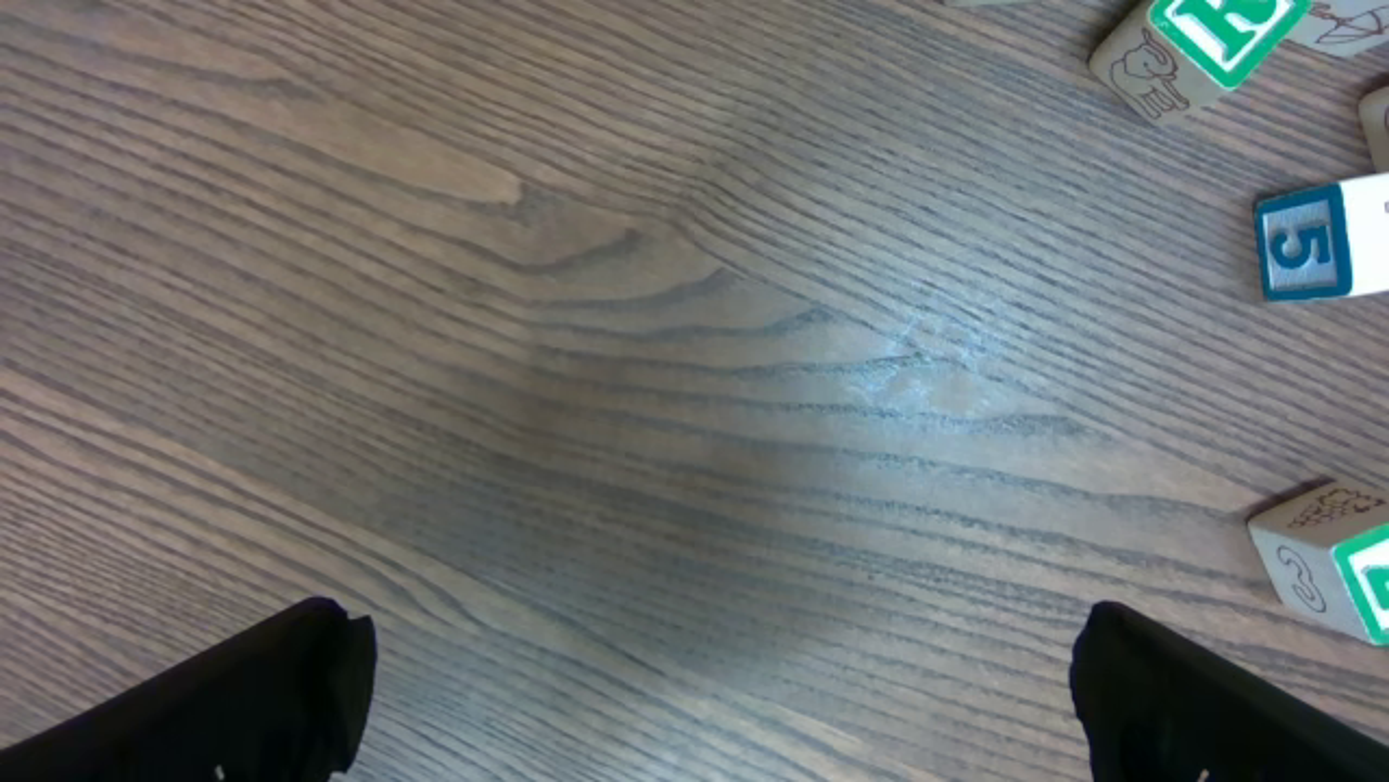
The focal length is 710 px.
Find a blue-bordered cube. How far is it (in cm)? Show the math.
Position in the image: (1324, 224)
Edges: (1320, 187), (1332, 295)
Span in the image = √((1332 - 1320)² + (295 - 187)²) = 109 px
Actual span ≈ 2.9 cm
Distance = focal length × actual span / span in the image = 710 × 2.9 / 109 = 18.9 cm
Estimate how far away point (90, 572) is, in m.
0.232
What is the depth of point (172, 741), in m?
0.068
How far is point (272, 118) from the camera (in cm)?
22.2
